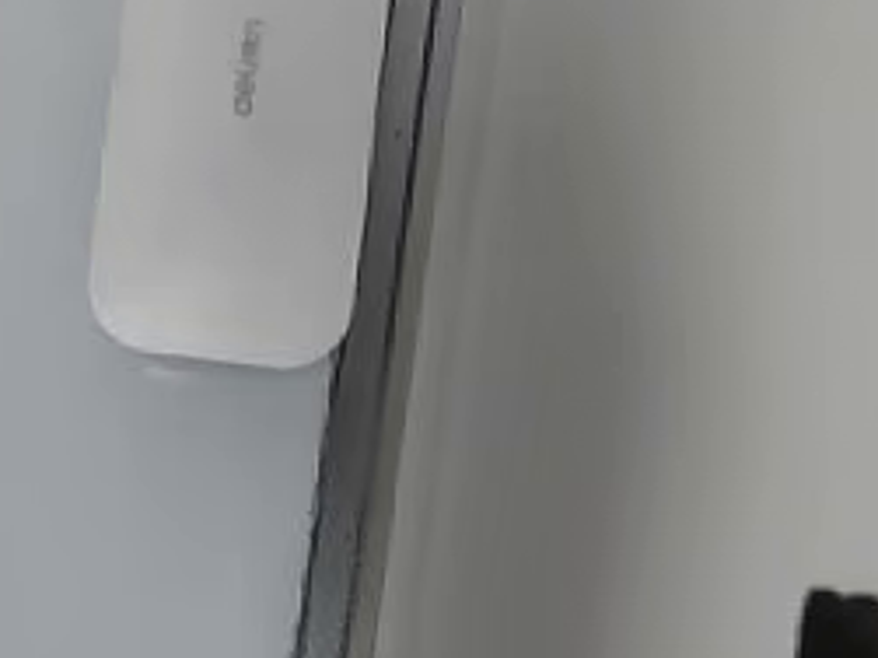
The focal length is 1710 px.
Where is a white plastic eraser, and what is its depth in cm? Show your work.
Location: (243, 127)
Opposite edges: (117, 73), (374, 105)
Apparent size = √((374 - 117)² + (105 - 73)²) = 259 px
Physical size ≈ 6.4 cm
Distance = focal length · physical size / apparent size = 1710 · 6.4 / 259 = 42.3 cm
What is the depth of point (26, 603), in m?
0.410
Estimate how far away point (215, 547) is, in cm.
41.2
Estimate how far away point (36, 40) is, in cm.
43.4
